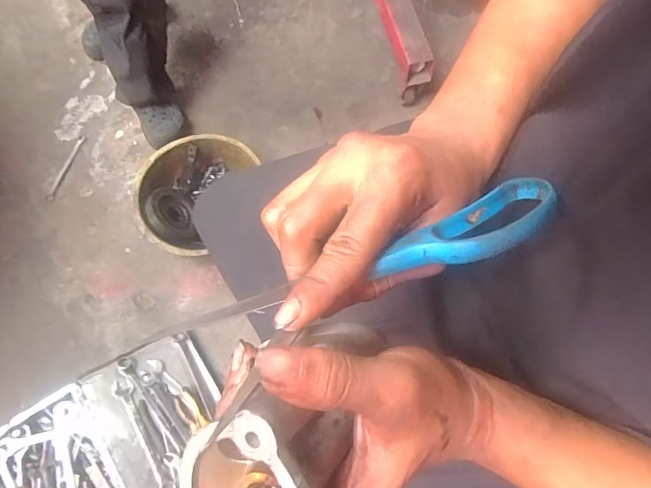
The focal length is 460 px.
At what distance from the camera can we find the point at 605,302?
0.761 feet

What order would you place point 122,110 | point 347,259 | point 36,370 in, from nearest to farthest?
point 347,259 < point 36,370 < point 122,110

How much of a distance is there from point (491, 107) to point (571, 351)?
146mm

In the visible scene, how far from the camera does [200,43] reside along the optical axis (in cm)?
137.5

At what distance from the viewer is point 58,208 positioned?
4.017 ft

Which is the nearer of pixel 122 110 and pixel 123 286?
pixel 123 286

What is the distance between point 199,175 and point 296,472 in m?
1.123

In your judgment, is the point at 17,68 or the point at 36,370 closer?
the point at 36,370

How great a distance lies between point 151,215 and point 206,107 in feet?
1.213

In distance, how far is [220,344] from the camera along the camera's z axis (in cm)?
112.3

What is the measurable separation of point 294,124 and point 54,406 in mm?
911

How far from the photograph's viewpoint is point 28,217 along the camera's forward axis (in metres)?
1.221

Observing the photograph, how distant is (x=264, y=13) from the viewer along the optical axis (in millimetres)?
1438

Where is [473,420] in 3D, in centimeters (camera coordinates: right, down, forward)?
(6.9, 8.2, 21.4)

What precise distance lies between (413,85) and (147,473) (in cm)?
112.8

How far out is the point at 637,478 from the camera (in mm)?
225

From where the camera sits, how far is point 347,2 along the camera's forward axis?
1429 millimetres

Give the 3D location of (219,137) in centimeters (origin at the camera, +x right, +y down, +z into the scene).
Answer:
(-26.6, -26.8, 115.3)

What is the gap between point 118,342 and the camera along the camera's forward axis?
1.117 metres

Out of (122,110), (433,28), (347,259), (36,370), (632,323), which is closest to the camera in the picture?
(347,259)

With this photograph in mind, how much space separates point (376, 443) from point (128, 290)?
3.590ft

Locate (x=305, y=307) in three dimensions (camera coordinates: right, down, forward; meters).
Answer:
(-0.008, 0.026, 0.187)

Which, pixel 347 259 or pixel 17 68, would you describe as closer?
pixel 347 259
